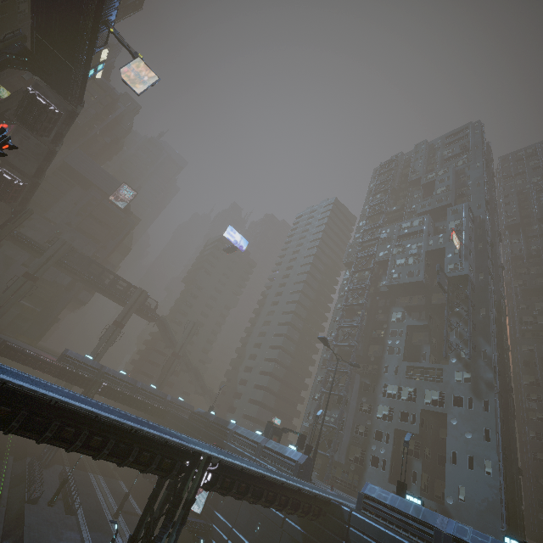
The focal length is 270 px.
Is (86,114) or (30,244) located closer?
(30,244)

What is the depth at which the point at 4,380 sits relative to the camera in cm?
1074

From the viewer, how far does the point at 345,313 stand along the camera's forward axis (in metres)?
52.9

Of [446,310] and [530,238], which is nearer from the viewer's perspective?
[446,310]

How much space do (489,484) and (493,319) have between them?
729 inches

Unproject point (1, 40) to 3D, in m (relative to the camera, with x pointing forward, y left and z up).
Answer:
(27.58, 27.45, 23.48)

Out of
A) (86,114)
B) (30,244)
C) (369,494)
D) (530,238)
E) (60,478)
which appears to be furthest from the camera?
(86,114)

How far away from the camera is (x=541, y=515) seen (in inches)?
1513

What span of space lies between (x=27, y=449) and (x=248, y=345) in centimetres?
4238

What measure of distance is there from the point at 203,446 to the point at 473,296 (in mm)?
39677

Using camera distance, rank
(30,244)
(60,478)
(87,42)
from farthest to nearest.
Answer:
(30,244) > (60,478) > (87,42)

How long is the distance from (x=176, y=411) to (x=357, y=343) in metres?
34.5

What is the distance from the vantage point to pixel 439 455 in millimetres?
34094

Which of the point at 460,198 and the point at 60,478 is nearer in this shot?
the point at 60,478

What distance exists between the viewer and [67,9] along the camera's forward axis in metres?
24.5

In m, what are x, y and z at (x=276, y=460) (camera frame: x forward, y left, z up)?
(28.14, -0.48, -19.57)

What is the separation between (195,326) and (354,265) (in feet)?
128

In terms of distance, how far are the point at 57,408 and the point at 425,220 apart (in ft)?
178

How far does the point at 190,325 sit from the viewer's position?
64125 millimetres

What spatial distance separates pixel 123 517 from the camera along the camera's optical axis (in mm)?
33562

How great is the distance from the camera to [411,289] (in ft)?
147

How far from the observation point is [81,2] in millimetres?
23594

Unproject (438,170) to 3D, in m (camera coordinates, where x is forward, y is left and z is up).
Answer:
(57.16, -35.10, 21.17)
